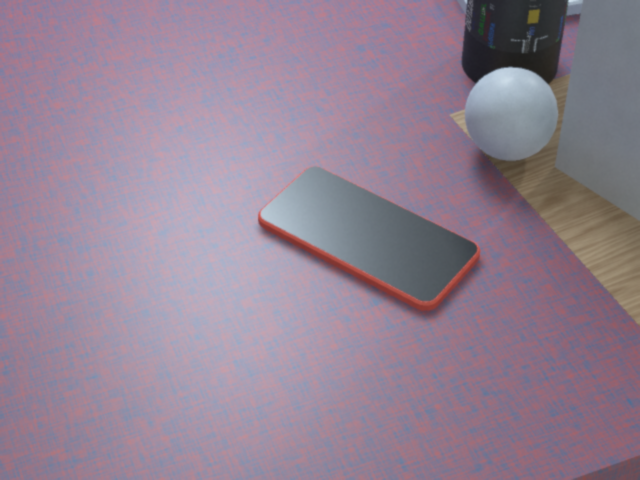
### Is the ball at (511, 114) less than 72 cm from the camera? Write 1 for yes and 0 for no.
0

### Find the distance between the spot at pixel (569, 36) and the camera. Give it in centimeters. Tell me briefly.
Roughly 111.3 cm.

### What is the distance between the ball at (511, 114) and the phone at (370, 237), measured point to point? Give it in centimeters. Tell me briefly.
Just about 13.3 cm.

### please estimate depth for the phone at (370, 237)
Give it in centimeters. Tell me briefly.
Looks like 93.7 cm.

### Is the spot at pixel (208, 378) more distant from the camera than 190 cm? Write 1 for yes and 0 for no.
0

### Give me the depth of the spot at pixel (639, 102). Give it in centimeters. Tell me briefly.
Looks like 90.5 cm.

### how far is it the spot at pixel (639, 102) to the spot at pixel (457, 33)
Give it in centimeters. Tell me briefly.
Straight line: 24.5 cm.

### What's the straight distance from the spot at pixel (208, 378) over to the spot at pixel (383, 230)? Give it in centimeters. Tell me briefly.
I get 16.8 cm.

